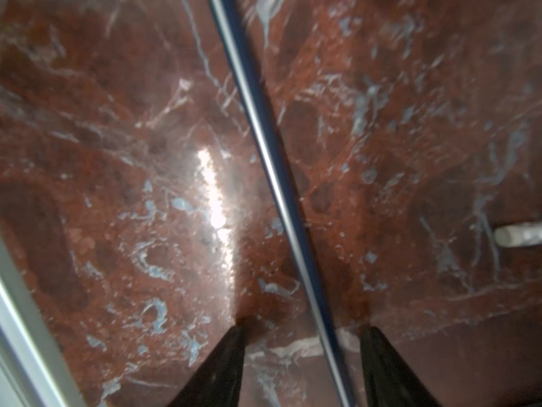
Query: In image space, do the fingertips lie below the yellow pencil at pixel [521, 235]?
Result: yes
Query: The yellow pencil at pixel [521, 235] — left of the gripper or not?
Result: no
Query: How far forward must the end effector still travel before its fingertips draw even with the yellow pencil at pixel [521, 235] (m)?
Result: 0.006
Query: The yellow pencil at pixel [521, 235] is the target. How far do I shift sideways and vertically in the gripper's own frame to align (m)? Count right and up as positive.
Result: [0.078, 0.042]
